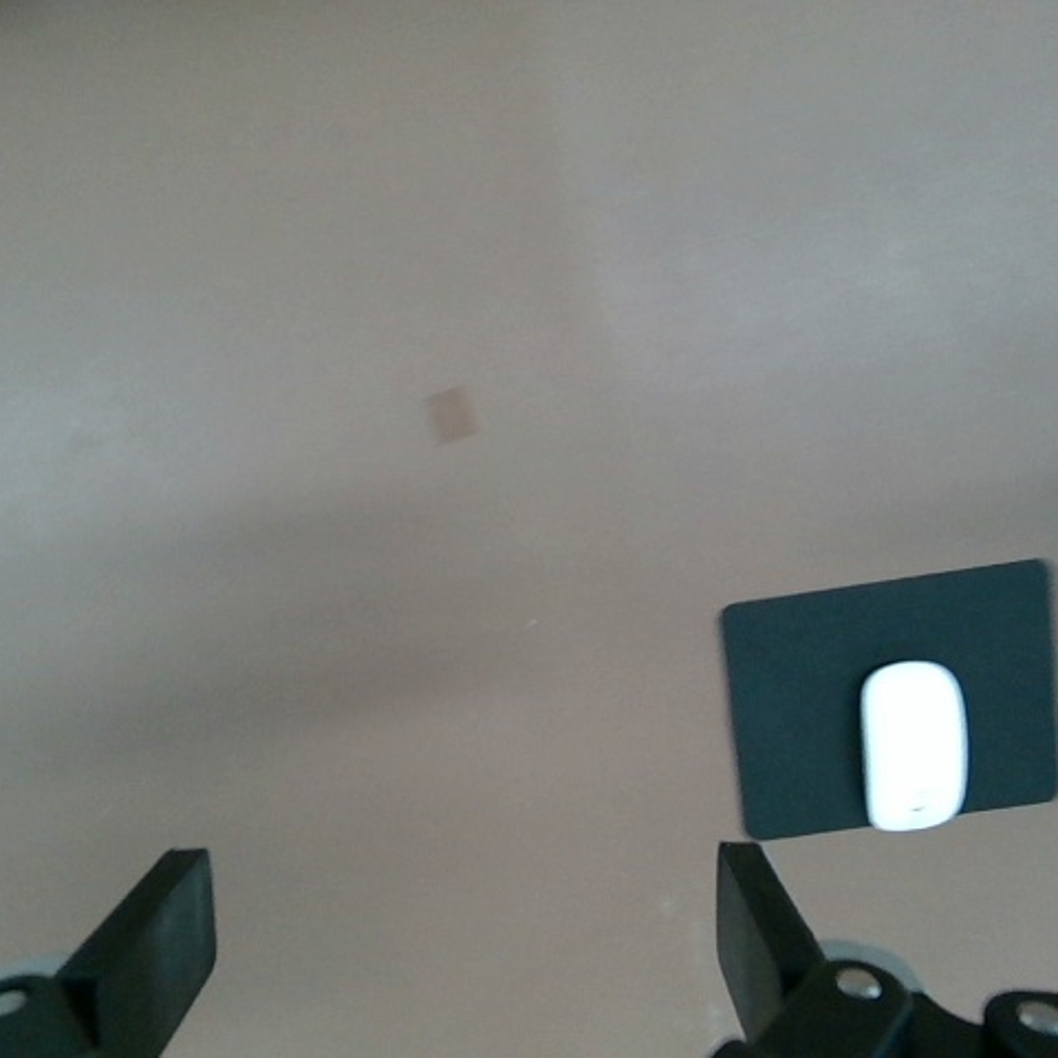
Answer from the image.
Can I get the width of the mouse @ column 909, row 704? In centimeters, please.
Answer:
About 6.4 centimeters, judging by the image.
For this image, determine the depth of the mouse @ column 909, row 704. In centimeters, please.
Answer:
Roughly 52.5 centimeters from the viewpoint.
